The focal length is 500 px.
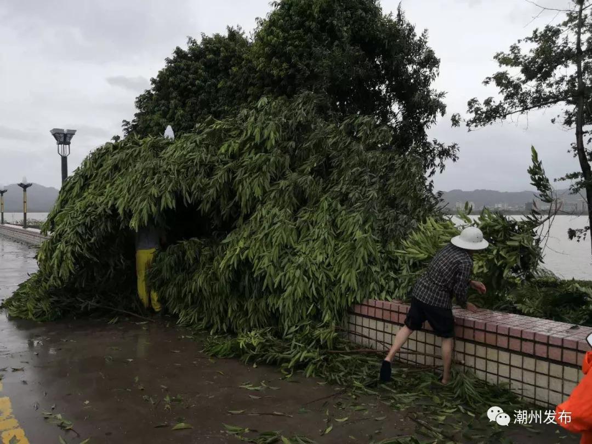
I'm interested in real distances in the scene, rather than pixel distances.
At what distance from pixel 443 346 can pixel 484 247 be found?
926 millimetres

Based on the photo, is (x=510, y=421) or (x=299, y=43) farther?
(x=299, y=43)

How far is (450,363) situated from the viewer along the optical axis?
4.39 m

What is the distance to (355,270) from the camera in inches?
209

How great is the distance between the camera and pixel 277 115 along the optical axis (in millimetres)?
6816

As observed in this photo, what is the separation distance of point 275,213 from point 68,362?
9.04ft

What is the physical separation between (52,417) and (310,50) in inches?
625

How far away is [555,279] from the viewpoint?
5.90 m

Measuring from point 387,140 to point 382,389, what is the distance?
145 inches

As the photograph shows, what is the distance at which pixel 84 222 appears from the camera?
684 centimetres

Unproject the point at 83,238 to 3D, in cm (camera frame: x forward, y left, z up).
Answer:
(685, 292, -23)

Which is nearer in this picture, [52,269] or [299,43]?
[52,269]

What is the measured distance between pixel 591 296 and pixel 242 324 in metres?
3.66

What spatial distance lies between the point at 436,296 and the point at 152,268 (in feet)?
13.8

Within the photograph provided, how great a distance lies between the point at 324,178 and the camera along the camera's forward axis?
656 centimetres

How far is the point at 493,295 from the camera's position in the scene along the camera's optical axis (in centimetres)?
500

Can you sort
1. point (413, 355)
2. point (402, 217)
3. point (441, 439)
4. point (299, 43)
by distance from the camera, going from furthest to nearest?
point (299, 43), point (402, 217), point (413, 355), point (441, 439)

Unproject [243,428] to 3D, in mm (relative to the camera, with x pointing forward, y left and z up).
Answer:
(3641, 387, -1514)

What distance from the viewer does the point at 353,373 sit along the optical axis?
4730mm

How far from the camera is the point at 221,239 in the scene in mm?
6727

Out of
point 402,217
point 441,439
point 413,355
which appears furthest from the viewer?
point 402,217

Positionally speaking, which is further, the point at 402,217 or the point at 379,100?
the point at 379,100

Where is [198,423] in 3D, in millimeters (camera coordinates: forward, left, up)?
(3758, 735, -1521)
